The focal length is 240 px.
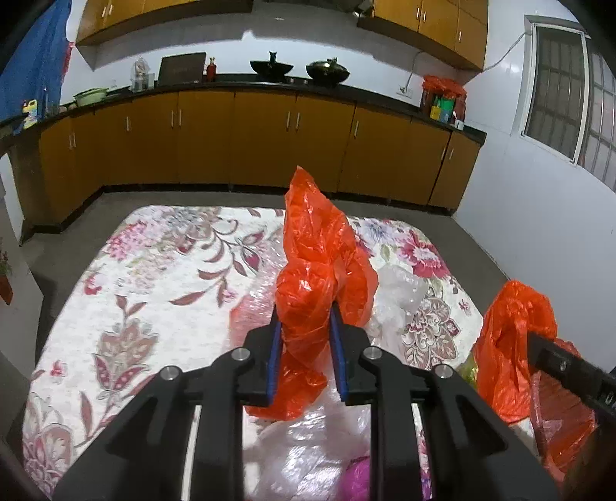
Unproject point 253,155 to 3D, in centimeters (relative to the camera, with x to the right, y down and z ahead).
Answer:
(-34.7, -62.7, 143.4)

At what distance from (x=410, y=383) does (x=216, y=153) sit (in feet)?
5.299

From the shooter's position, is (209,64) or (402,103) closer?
(209,64)

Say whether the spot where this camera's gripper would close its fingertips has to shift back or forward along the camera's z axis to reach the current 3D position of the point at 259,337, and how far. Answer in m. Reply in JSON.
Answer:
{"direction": "back", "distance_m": 0.039}

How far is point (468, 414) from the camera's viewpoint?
4.5 centimetres

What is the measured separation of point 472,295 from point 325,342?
135.4cm

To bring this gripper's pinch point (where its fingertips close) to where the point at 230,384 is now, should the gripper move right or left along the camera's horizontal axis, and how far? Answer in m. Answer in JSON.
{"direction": "left", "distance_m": 0.024}

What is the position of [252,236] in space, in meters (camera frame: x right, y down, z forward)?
(-0.077, -0.022, 0.333)

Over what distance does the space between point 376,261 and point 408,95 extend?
216.5 centimetres

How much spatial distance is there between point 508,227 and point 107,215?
282.8cm

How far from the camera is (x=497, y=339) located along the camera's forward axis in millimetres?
108

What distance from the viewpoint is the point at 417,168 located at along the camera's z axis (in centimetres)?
158.5

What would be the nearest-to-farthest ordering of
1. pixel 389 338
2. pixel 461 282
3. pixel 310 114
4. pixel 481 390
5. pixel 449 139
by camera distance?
pixel 481 390 < pixel 389 338 < pixel 461 282 < pixel 310 114 < pixel 449 139

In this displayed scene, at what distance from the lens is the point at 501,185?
51.50 inches

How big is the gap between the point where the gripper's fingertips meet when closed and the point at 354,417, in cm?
8.9

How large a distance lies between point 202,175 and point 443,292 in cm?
159.2

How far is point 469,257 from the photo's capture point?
4.554 feet

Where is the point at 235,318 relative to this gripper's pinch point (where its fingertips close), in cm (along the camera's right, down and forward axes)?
(-5.2, 1.4, 3.4)

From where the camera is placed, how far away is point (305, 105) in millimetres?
1264

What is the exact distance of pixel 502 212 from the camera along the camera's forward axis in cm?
132.0

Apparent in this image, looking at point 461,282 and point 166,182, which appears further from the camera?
point 166,182

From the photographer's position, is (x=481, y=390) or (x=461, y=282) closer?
(x=481, y=390)

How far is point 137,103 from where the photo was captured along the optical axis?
104.0cm

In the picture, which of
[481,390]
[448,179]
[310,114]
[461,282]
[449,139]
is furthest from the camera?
[448,179]

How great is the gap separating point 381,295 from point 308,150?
142.5cm

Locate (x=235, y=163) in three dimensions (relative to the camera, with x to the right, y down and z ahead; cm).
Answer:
(-47.6, -58.6, 144.9)

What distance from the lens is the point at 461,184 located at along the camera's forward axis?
1.680 metres
